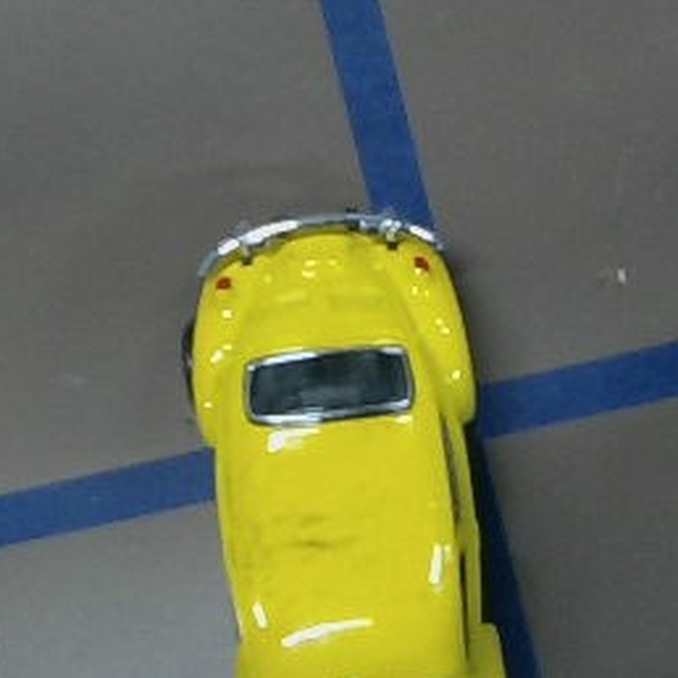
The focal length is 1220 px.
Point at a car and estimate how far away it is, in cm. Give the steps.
Position in the image: (327, 353)
Endpoints: (221, 540), (474, 506)
Size in pixels = sqrt((474 - 221)^2 + (540 - 506)^2) = 255 px
Real size ≈ 4.2 cm
Depth = focal length * real size / size in pixels = 1220 * 4.2 / 255 = 20.1 cm
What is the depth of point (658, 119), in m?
0.214
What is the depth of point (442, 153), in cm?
21.8
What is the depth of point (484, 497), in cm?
22.7
